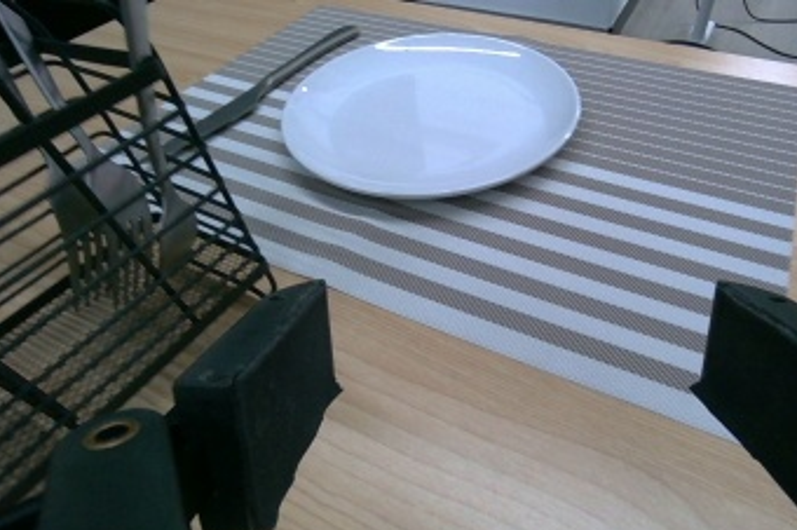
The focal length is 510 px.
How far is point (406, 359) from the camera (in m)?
0.235
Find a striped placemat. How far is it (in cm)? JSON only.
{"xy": [561, 266], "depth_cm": 26.9}
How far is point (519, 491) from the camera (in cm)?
19.6
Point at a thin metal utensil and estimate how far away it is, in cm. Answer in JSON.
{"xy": [179, 223], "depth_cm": 21.7}
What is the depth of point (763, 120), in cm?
34.8
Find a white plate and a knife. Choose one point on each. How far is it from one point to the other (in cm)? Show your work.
White plate: pixel (434, 113), depth ≈ 36.1 cm
Knife: pixel (244, 104), depth ≈ 38.2 cm
Difference in the image plane ≈ 14.5 cm
Depth difference = 38.2 - 36.1 = 2.1 cm
Total distance = √(difference in the image plane² + depth difference²) = √(14.5² + 2.1²) = 14.7 cm
